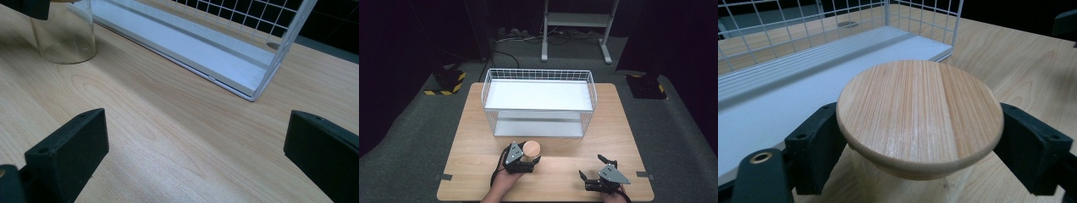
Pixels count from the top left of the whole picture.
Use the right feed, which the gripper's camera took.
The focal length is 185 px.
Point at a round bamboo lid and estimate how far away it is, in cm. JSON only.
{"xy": [919, 115], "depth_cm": 6.7}
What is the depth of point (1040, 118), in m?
0.194
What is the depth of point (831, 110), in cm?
8.2
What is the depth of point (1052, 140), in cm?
6.1
